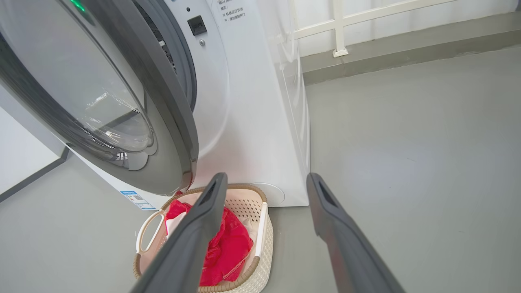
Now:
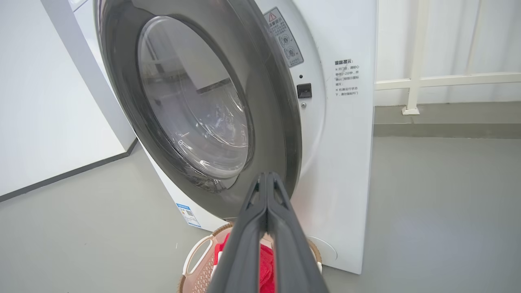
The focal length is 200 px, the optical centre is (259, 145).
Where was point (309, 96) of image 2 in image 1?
[204, 30]
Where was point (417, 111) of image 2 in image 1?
[346, 51]
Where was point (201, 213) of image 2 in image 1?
[146, 194]
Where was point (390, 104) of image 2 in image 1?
[323, 51]
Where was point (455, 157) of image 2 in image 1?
[382, 86]
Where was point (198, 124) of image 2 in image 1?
[105, 95]
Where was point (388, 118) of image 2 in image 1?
[321, 63]
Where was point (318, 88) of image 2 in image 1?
[208, 18]
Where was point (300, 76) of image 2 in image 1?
[187, 9]
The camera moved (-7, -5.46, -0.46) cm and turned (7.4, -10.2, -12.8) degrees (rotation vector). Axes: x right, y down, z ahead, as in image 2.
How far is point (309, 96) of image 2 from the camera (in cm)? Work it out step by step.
Same point in image 1: (204, 30)
Lens distortion: small
Without the rotation = (204, 30) rotated by (-7.4, 10.2, 12.8) degrees = (264, 59)
Parallax in x = 264 - 309 = -45 px
Pixels from centre = 264 - 259 = 5 px
Depth = (focal length × move right - pixels from centre × move ahead) / parallax = (200 × (-7) - 5 × (-0.46)) / (-45) = (-1400 - (-2.3)) / (-45) = -1397.7 / (-45) = 31.1 cm
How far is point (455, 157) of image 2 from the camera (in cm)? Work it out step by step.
Same point in image 1: (382, 86)
Lens distortion: too large to triangulate
Depth by eye ≈ 72.3 cm
